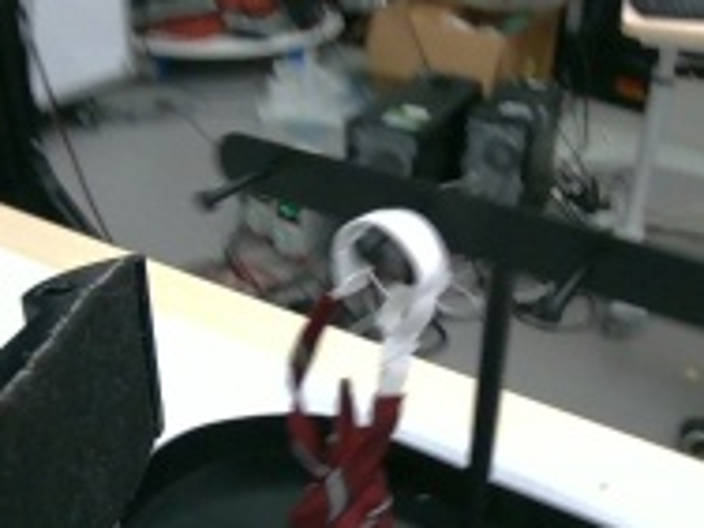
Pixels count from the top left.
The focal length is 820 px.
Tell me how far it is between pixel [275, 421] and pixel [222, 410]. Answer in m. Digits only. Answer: 0.06
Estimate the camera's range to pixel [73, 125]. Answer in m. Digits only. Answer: 2.54
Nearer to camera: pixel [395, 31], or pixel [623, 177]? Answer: pixel [623, 177]
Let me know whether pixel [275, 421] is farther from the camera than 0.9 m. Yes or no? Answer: No
